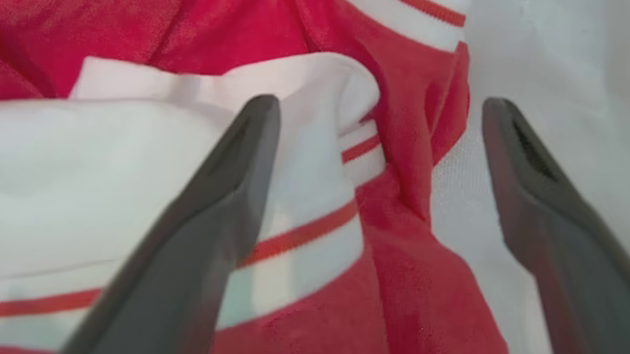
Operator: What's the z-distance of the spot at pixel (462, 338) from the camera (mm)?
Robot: 125 millimeters
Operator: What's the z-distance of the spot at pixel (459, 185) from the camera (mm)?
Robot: 186 millimeters
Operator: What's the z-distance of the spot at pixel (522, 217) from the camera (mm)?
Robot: 81 millimeters
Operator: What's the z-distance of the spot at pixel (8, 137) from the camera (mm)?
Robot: 107 millimeters
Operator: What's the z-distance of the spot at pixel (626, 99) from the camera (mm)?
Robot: 176 millimeters
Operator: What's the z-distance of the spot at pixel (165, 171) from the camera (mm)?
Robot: 113 millimeters
